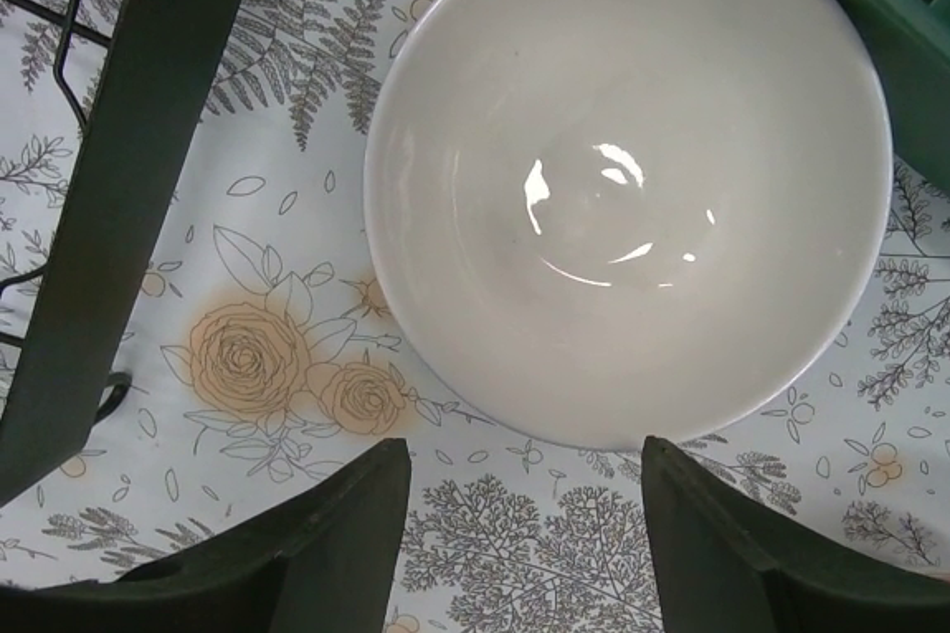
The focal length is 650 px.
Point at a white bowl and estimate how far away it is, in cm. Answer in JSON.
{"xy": [630, 162], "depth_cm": 20.1}
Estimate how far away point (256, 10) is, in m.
0.186
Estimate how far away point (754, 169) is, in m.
0.174
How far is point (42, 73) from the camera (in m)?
0.190
